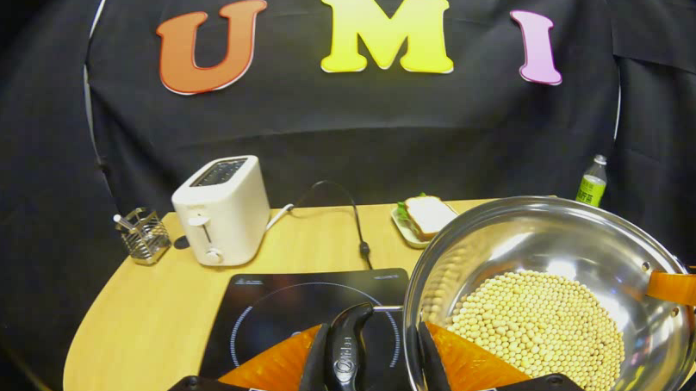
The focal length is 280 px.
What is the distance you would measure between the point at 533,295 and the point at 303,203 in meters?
0.61

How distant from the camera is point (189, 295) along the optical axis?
0.37 metres

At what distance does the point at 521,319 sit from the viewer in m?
0.16

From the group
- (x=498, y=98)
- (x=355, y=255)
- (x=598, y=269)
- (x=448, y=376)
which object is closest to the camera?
(x=448, y=376)

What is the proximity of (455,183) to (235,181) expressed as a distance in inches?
23.00

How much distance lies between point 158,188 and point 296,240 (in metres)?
0.49

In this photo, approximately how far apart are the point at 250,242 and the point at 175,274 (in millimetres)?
170

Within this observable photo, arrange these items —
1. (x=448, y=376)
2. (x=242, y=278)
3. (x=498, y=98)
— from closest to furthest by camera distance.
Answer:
(x=448, y=376) → (x=242, y=278) → (x=498, y=98)

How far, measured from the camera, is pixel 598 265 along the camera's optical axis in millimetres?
171

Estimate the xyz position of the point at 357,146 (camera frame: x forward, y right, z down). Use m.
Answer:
(0.681, 0.021, -0.139)

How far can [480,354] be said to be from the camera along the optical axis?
0.08 metres

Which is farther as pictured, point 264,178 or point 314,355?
point 264,178

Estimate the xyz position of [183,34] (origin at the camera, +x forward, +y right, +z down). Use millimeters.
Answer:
(500, -445, -476)

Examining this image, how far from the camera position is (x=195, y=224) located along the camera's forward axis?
0.39 metres

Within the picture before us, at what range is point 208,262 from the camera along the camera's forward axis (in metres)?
0.43

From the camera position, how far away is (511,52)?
1.886 feet

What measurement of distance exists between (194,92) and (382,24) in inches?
20.01

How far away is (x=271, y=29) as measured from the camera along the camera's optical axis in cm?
54.8

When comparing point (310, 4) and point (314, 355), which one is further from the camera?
point (310, 4)

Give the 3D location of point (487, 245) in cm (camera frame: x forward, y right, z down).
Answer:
(19.5, 11.1, 4.5)

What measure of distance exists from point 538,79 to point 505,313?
30.55 inches

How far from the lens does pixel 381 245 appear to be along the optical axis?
502 millimetres

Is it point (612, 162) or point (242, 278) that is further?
point (612, 162)
